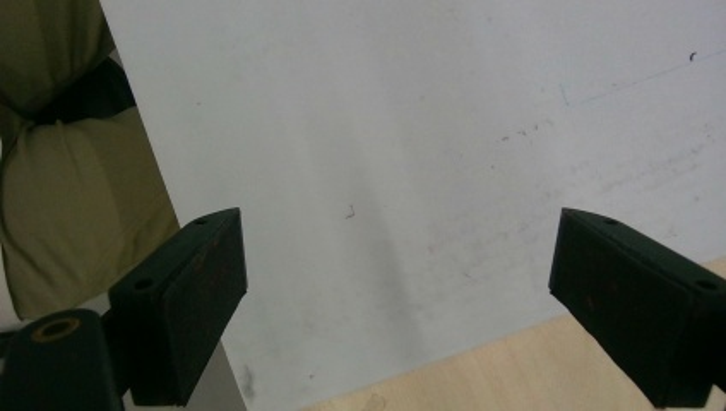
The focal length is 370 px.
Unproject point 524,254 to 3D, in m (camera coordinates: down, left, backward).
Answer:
(0.031, -0.102, -0.234)

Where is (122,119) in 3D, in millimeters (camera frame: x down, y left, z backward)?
(-91, 256, -394)

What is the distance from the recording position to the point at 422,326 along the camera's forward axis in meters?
0.23

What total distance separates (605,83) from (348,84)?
6.43 inches

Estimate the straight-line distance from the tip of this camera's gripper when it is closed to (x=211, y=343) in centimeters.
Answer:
5.8

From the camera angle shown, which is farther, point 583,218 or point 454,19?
point 454,19

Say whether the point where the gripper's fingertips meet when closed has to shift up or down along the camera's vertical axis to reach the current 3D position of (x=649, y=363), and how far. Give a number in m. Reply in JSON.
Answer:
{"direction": "down", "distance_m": 0.023}

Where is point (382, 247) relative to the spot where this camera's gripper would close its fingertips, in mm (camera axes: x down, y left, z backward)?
(20, -4, -119)

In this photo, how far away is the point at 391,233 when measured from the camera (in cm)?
23.2

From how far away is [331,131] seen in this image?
23.1cm

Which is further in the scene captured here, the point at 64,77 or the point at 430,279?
the point at 64,77

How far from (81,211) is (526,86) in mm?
388

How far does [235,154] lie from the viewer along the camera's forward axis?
0.23 meters

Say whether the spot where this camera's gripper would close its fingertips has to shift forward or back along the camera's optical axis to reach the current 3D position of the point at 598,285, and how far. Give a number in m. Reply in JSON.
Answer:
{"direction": "back", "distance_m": 0.031}

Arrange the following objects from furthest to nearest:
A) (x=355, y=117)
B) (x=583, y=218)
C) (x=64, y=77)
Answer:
(x=64, y=77) > (x=355, y=117) > (x=583, y=218)

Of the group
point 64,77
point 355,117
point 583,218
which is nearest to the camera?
point 583,218

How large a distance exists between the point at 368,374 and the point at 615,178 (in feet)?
0.65

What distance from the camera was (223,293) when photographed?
8.5 cm

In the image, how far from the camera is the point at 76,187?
344mm

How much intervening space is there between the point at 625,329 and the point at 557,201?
0.580ft

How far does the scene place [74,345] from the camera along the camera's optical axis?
56mm

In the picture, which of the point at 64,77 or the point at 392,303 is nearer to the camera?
the point at 392,303

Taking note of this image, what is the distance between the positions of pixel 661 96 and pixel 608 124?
3.9 centimetres

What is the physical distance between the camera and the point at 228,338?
229 mm

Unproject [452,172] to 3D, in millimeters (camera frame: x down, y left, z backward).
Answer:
(-20, -56, -233)

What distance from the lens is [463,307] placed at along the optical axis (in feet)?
0.77

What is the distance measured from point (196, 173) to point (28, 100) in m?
0.33
